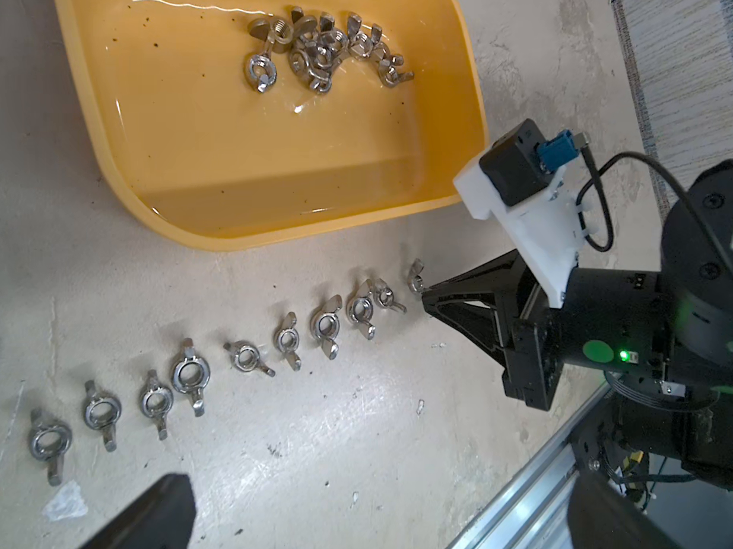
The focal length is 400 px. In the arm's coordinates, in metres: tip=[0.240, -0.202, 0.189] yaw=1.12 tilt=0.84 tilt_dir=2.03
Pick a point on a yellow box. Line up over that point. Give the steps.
Yellow box: at (235, 169)
Where the gripper would land: (220, 402)
Error right in the image ≈ -0.001 m
Error up in the image ≈ 0.134 m
Image right, in the arm's axes = (cos(yaw), sin(yaw)) = (cos(1.12), sin(1.12)) = (0.436, 0.900)
Image up, in the arm's axes = (-sin(yaw), cos(yaw)) = (-0.900, 0.436)
Move = error right · image right + error up · image up = -0.001 · (0.436, 0.900) + 0.134 · (-0.900, 0.436) = (-0.121, 0.058) m
Target = tip + move = (0.240, -0.202) + (-0.121, 0.058) = (0.119, -0.144) m
Distance to move = √((-0.121)² + 0.058²) = 0.134 m
Lined up to begin with (within 0.02 m)? 0.134 ≥ 0.02, so no
